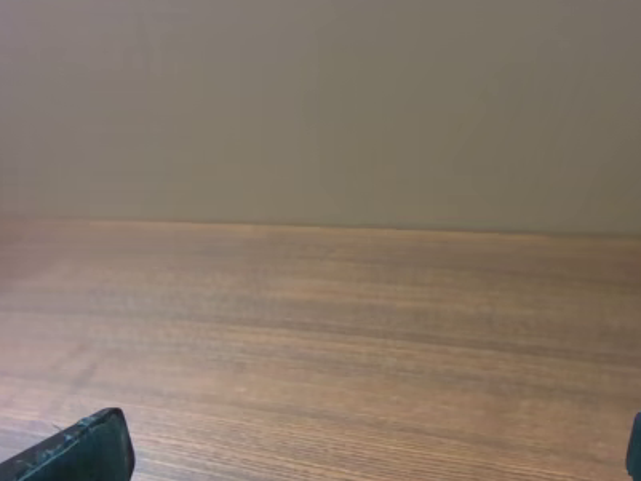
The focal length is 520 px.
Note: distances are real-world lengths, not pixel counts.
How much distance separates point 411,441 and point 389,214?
352 millimetres

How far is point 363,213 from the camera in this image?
25.79 inches

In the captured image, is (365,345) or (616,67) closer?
(365,345)

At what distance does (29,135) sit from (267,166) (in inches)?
14.43

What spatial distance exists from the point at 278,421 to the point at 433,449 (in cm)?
11.2

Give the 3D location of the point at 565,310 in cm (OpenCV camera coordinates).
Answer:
(21.7, 6.2, 43.4)

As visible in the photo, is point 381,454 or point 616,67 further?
point 616,67

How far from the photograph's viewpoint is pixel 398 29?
0.543 meters

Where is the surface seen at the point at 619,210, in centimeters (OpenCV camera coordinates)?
(33.2, -3.4, 53.6)

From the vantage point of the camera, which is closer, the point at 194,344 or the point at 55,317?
the point at 194,344

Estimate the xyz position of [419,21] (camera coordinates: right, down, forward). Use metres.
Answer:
(0.104, -0.227, 0.530)

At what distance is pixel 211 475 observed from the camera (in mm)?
336

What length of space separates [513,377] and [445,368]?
0.172ft

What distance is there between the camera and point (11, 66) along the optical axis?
29.48 inches

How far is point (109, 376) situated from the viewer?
451 millimetres

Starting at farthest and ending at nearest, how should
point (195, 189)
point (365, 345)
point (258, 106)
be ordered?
point (195, 189) → point (258, 106) → point (365, 345)

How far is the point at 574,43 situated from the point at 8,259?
72.0 centimetres

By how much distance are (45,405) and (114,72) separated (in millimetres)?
433

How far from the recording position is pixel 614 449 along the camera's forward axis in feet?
0.972

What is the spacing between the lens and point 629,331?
395mm

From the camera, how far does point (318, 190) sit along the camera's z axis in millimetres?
664

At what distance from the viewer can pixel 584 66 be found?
19.24 inches

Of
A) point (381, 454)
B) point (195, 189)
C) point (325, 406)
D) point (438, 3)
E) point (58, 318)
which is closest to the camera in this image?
point (381, 454)
